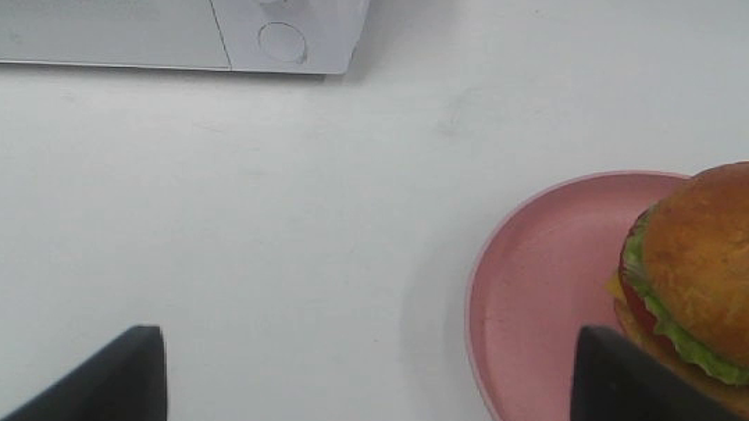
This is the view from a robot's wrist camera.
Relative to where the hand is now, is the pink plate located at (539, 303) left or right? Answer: Right
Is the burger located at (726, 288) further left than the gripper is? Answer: No
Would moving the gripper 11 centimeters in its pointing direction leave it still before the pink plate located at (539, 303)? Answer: Yes
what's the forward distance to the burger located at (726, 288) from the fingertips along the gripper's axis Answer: 15.2 centimeters
